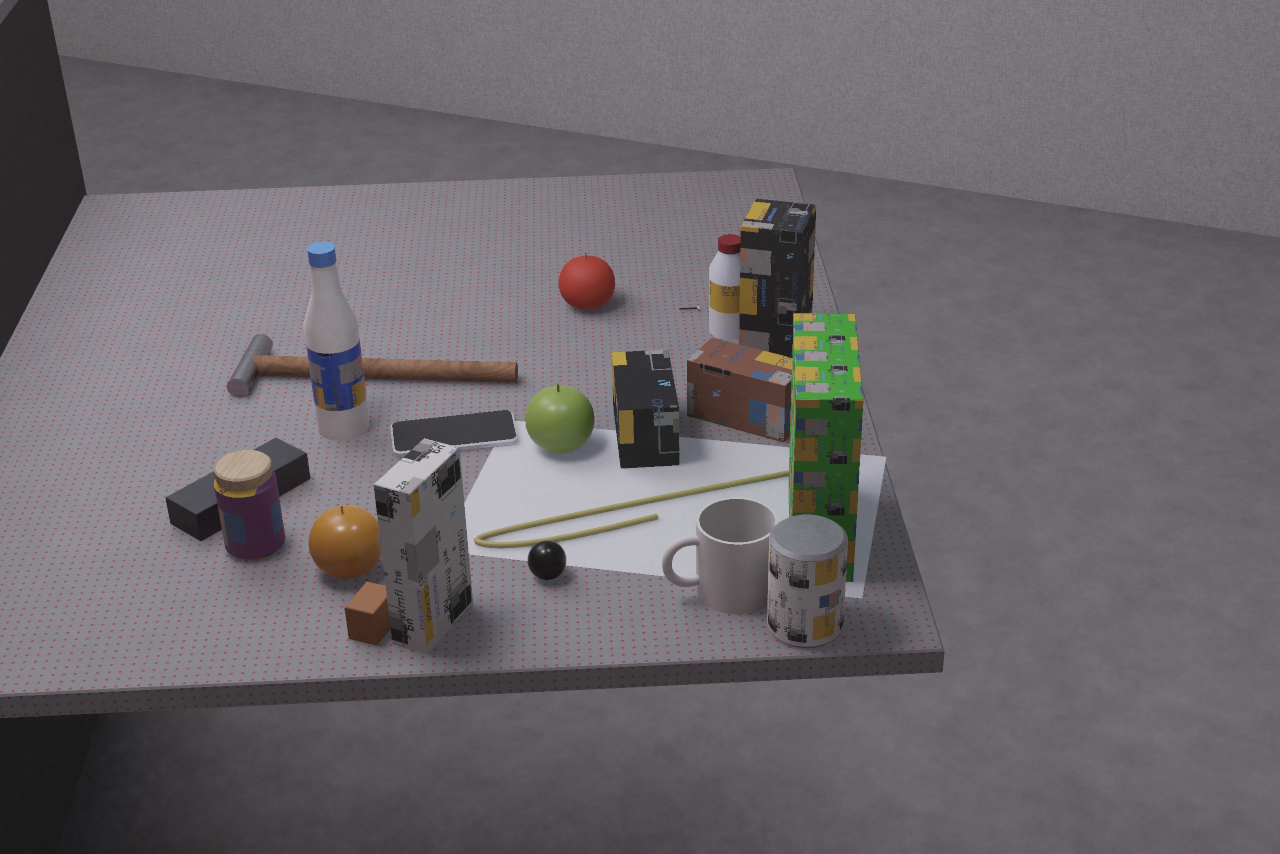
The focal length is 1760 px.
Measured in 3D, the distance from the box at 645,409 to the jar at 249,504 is 0.44 m.
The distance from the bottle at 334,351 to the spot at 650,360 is 0.36 m.
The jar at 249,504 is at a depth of 1.78 m.
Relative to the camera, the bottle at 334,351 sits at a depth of 1.96 m.
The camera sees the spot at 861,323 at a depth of 3.53 m.
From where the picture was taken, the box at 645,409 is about 1.92 m away.
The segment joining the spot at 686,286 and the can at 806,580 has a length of 0.77 m.
